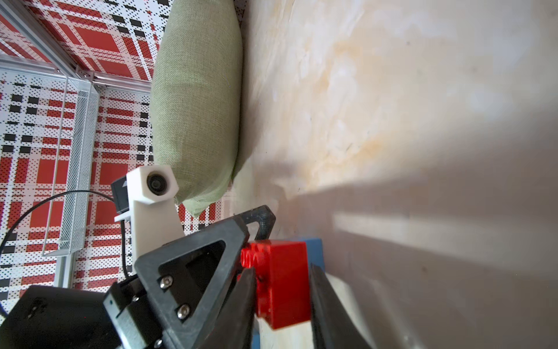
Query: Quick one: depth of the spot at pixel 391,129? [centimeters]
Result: It's 7.8 centimeters away.
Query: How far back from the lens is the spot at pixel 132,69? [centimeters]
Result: About 62.6 centimeters.
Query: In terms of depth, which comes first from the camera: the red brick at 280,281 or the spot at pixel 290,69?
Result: Should be the red brick at 280,281.
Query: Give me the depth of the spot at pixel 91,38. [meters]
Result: Around 0.504 meters.
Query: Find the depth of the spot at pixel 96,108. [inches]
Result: About 24.4 inches.
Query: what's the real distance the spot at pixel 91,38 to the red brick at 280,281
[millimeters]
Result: I get 739 millimeters.
